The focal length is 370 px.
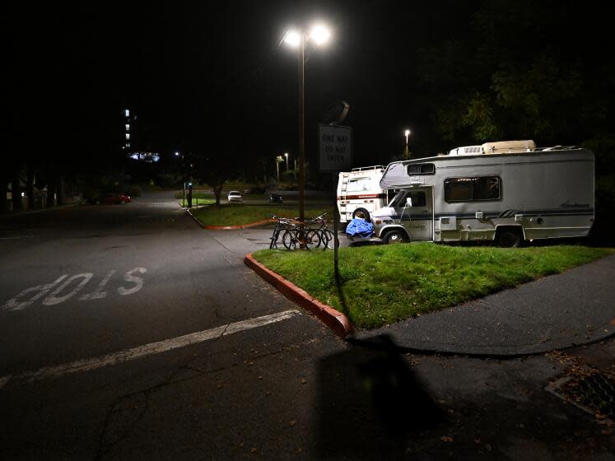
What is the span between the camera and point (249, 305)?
6.83 metres

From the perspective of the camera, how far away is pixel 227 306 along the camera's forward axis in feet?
22.2

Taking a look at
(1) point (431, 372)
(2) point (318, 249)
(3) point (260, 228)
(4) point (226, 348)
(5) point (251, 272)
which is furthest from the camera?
(3) point (260, 228)

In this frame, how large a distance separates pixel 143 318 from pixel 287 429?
394 centimetres

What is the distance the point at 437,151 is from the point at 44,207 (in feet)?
159

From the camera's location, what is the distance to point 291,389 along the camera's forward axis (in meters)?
3.87

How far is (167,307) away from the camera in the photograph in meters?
6.84

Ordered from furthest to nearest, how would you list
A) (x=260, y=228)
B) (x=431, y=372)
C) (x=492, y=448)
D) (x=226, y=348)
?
1. (x=260, y=228)
2. (x=226, y=348)
3. (x=431, y=372)
4. (x=492, y=448)

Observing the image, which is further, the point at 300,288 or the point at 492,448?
the point at 300,288

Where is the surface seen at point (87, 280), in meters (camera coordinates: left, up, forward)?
(5.30, -1.20, 9.12)

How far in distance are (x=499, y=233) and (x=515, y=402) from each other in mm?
9259

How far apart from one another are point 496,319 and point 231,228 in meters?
17.5

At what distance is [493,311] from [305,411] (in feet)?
11.9

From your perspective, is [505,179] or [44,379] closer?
[44,379]

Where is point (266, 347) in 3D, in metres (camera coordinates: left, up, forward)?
(0.54, -1.55, 4.93)

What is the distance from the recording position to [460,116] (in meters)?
16.2

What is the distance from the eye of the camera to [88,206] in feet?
172

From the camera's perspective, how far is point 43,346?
17.0 ft

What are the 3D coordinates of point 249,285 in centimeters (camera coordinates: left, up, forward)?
(127, -122, 831)

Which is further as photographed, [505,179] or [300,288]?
[505,179]

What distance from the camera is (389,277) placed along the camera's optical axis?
6.97 metres

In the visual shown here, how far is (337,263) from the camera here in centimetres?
765

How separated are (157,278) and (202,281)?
1.29 metres
